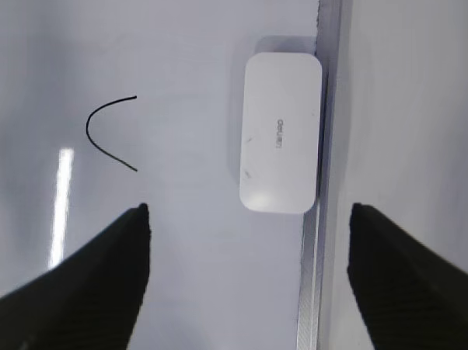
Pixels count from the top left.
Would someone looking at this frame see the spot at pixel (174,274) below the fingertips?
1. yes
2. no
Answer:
1.
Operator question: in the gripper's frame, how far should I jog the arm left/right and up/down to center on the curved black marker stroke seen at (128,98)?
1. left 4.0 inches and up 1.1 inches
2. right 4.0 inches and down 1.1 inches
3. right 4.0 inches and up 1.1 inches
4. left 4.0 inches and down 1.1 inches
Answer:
4.
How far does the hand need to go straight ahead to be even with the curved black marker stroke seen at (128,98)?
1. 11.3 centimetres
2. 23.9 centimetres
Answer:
2.
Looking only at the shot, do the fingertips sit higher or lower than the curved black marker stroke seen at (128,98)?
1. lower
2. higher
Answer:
1.
